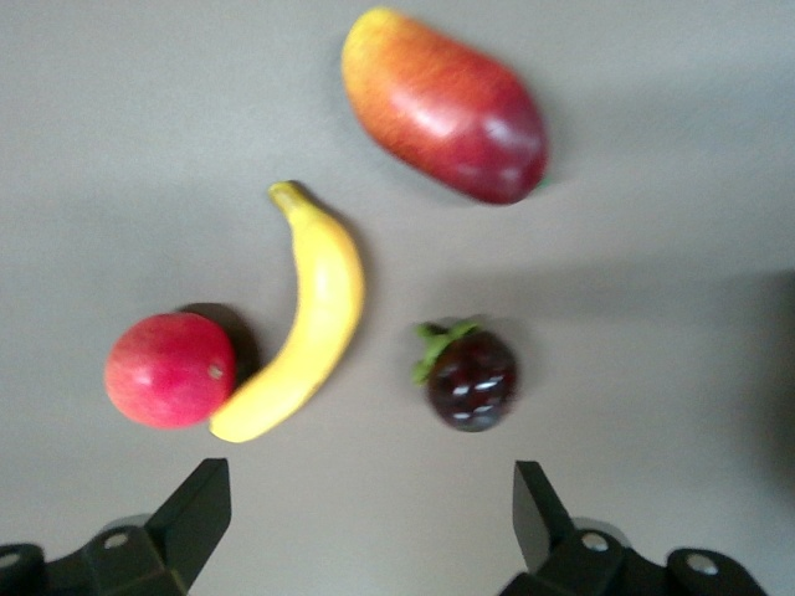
Straight-line check: does the curved yellow banana at (263,402) lie more than 8.1 cm from the fingertips?
a. Yes b. No
a
Should the gripper move right or left so that it ends up closer to the apple at (169,369)?
a. left b. right
a
